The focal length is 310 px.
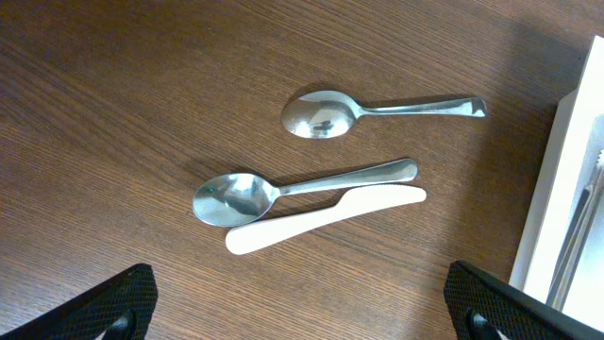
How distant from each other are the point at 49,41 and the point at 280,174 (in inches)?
8.88

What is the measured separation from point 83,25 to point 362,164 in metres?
0.270

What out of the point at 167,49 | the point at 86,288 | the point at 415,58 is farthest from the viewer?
the point at 415,58

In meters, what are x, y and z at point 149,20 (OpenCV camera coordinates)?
(-0.135, -0.132, 0.267)

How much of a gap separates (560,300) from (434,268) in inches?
4.33

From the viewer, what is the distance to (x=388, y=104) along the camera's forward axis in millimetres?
279

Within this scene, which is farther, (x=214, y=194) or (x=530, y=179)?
(x=530, y=179)

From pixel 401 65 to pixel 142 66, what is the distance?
231 millimetres

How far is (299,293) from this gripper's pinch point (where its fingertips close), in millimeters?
167

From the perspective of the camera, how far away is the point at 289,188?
25.7 centimetres

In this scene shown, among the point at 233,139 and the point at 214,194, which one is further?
the point at 233,139

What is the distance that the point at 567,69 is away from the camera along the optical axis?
0.303 m

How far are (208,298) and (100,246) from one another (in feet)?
0.307

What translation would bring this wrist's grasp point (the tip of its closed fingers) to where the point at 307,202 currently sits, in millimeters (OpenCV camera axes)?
(4, -7, 164)

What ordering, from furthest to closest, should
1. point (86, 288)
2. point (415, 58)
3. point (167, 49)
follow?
point (415, 58) > point (167, 49) > point (86, 288)

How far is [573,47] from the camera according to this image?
12.07 inches

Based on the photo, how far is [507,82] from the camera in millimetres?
294

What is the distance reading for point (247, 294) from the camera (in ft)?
0.803

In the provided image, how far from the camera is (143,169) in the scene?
250mm

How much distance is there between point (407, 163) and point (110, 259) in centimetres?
25.6

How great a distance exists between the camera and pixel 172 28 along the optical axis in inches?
10.55

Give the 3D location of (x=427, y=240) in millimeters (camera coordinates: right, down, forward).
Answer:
(108, 60, 265)

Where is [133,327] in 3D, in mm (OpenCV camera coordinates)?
(-47, 43, 84)

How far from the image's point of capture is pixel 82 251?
23.7cm

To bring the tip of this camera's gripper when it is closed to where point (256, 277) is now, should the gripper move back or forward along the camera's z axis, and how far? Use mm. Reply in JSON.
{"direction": "forward", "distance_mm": 152}

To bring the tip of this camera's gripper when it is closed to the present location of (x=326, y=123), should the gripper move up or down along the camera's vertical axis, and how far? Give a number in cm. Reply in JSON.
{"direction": "up", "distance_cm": 7.5}
